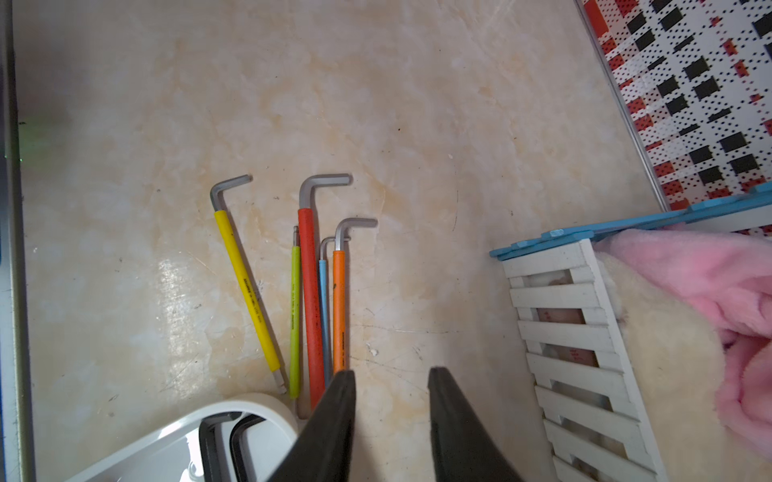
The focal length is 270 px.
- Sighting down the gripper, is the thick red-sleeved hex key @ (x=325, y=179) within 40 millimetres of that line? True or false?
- False.
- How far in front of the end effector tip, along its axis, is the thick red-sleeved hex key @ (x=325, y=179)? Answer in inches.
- 8.2 inches.
